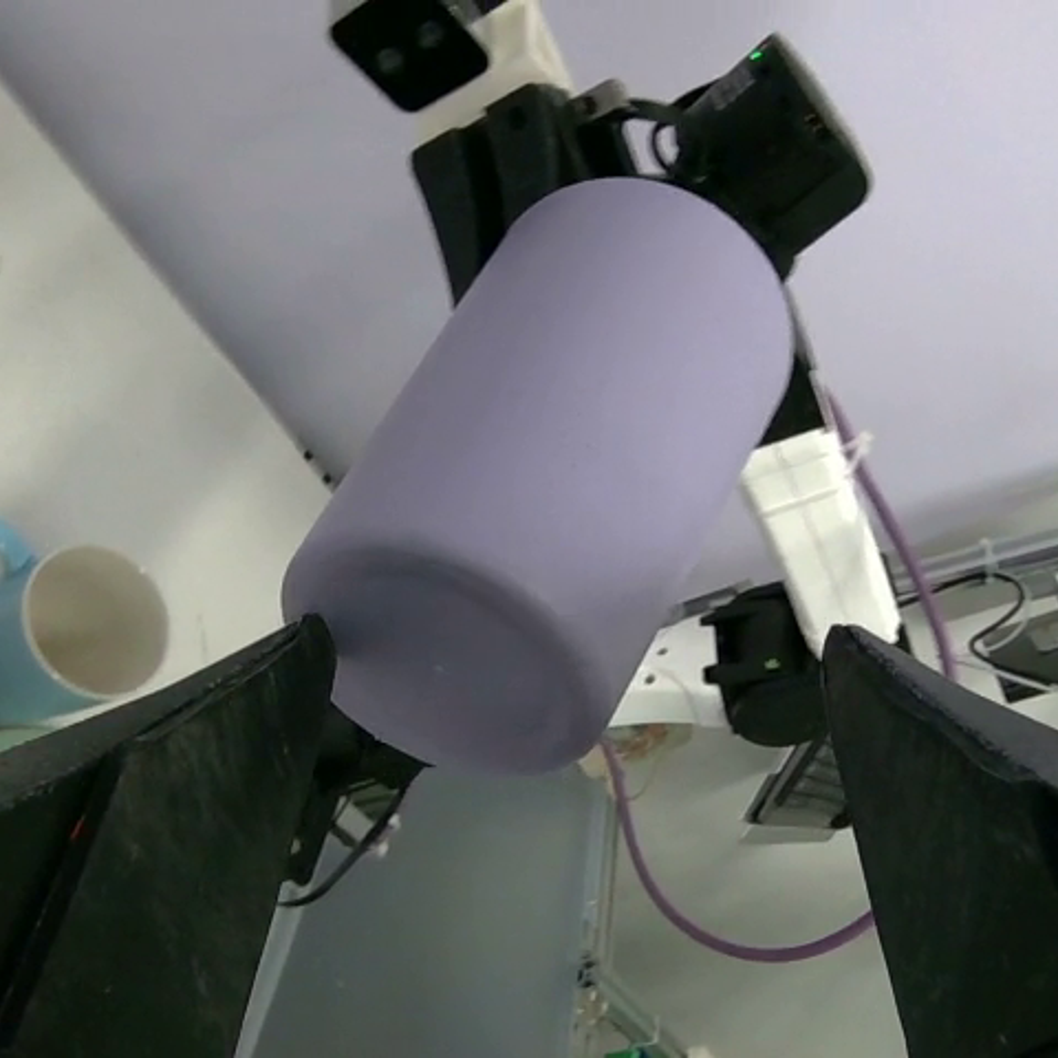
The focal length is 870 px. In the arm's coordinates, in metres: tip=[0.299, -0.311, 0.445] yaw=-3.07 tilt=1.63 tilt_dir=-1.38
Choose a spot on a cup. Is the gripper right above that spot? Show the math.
Cup: at (62, 633)
Spot straight below the gripper: (575, 637)
Error right in the image: about 0.080 m (measured in the arm's xy plane; from this camera angle, the point appears left of the landing spot)
Error up in the image: about 0.204 m
Image right, in the arm's axes = (cos(yaw), sin(yaw)) = (cos(-3.07), sin(-3.07)) = (-0.997, -0.072)
Image up, in the arm's axes = (-sin(yaw), cos(yaw)) = (0.072, -0.997)
Move = error right * image right + error up * image up = 0.080 * (-0.997, -0.072) + 0.204 * (0.072, -0.997) = (-0.065, -0.209) m
Target = tip + move = (0.299, -0.311) + (-0.065, -0.209) = (0.234, -0.520) m
Length of the move = sqrt((-0.065)^2 + (-0.209)^2) = 0.219 m
Lined up (within 0.02 m)? 0.219 >= 0.02, so no
